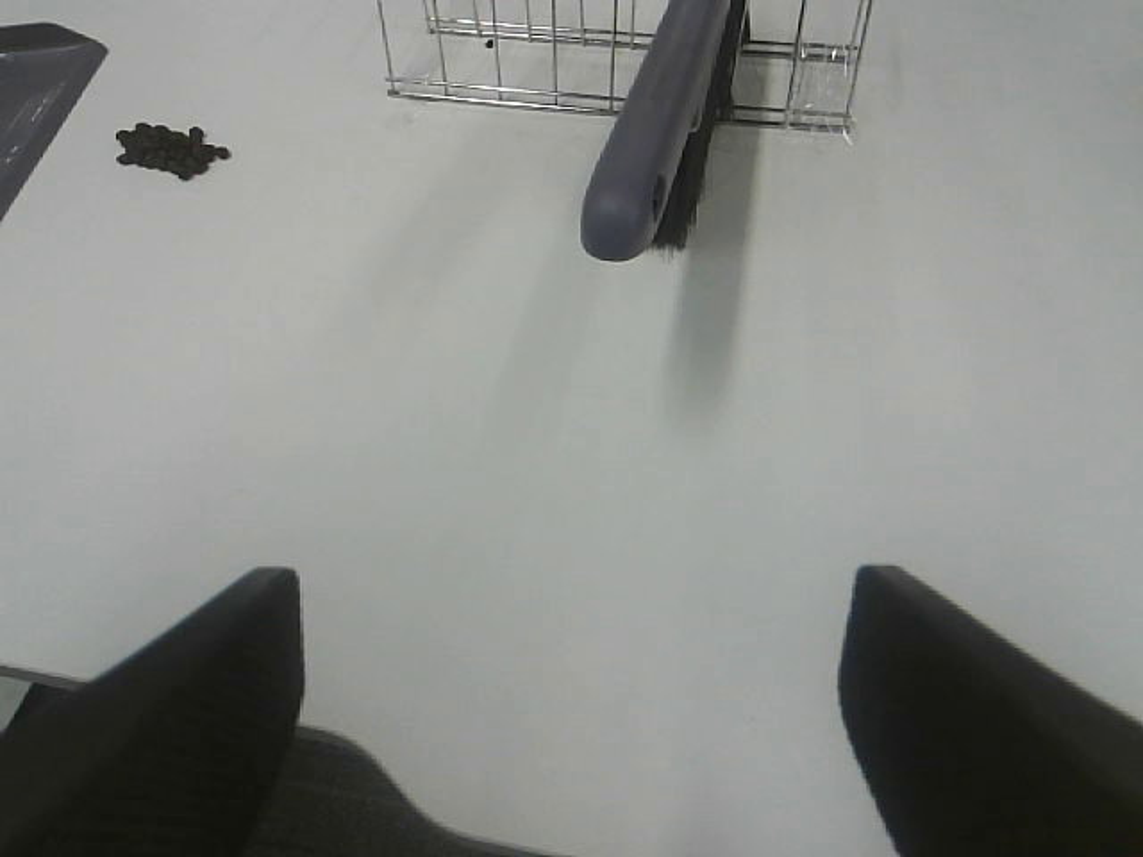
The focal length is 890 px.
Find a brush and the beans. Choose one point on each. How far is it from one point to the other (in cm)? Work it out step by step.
Brush: at (661, 125), depth: about 35.1 cm
Beans: at (170, 147), depth: about 55.0 cm
Offset across the image: about 28.4 cm
Depth offset = 55.0 - 35.1 = 19.9 cm
Total distance = sqrt(offset across the image^2 + depth offset^2) = sqrt(28.4^2 + 19.9^2) = 34.7 cm
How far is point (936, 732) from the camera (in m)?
0.096
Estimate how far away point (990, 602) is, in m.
0.357
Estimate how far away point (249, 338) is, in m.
0.454
